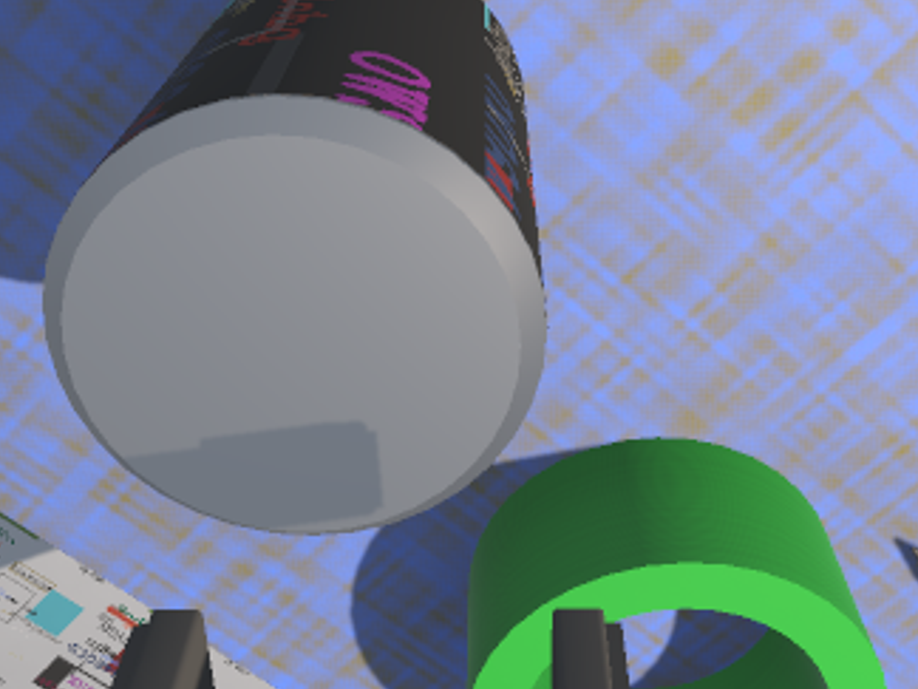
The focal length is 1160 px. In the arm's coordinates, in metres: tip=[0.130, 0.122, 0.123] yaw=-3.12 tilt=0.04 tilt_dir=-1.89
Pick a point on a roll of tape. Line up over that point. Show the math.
Roll of tape: pixel (672, 554)
Where the gripper would land: (402, 451)
Gap right in the picture ~ 0.054 m
Gap up in the picture ~ -0.077 m
Picture right, in the arm's axes = (cos(yaw), sin(yaw)) = (cos(-3.12), sin(-3.12)) = (-1.000, -0.022)
Picture up, in the arm's axes = (-sin(yaw), cos(yaw)) = (0.022, -1.000)
Move = gap right * picture right + gap up * picture up = 0.054 * (-1.000, -0.022) + (-0.077) * (0.022, -1.000) = (-0.056, 0.076) m
New position = tip + move = (0.130, 0.122) + (-0.056, 0.076) = (0.074, 0.198) m
Distance to move = sqrt((-0.056)**2 + 0.076**2) = 0.094 m
Already lined up (within 0.02 m)? 0.094 >= 0.02, so no
